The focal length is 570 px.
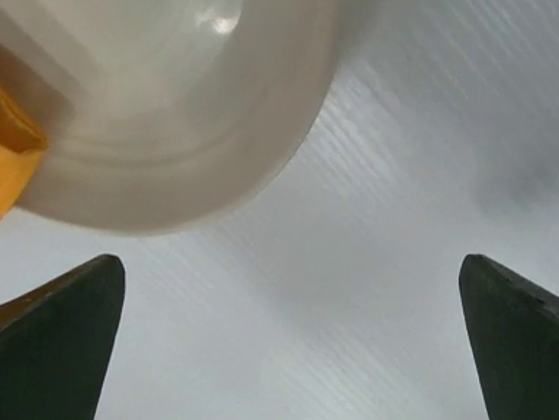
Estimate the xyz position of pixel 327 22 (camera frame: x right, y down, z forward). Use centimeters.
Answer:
(1.2, -4.7, 14.1)

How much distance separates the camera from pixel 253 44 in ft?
0.502

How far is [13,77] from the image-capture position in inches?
7.75

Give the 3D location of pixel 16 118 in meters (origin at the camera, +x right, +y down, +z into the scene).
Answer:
(-0.090, -0.032, 0.197)

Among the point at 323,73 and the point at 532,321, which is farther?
the point at 323,73

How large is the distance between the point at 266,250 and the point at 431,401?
9.4cm

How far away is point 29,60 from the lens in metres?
0.189

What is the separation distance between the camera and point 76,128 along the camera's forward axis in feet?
0.662

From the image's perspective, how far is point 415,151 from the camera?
156 mm

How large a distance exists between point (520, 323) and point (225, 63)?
10.3 cm

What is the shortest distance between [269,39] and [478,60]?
54 mm

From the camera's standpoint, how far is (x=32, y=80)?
0.195 meters

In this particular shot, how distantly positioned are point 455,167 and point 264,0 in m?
0.068

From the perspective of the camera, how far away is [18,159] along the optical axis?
7.73 inches

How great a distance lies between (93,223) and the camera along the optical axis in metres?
0.229

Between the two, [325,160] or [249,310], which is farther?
[249,310]

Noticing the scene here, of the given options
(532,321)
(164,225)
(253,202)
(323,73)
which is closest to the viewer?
(532,321)

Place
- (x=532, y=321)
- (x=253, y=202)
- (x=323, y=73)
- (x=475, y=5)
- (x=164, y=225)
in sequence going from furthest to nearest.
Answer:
1. (x=164, y=225)
2. (x=253, y=202)
3. (x=323, y=73)
4. (x=475, y=5)
5. (x=532, y=321)

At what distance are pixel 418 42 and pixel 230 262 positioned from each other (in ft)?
0.383

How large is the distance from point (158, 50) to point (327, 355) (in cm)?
13.9

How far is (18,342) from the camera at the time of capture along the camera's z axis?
0.094 meters

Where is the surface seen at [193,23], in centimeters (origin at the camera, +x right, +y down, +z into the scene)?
(-2.4, -5.1, 15.6)

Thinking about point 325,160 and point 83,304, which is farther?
point 325,160
